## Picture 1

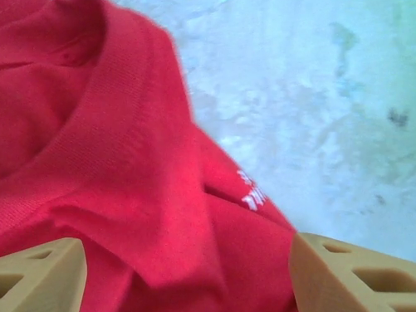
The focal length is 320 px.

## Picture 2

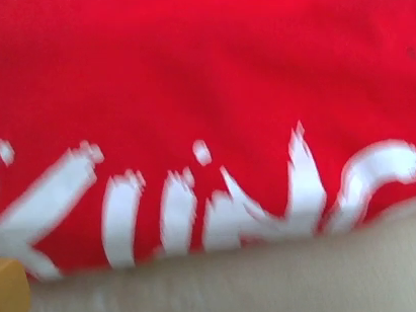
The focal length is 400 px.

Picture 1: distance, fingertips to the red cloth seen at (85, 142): 2.1 in
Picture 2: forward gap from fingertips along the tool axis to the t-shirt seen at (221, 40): 2.6 in
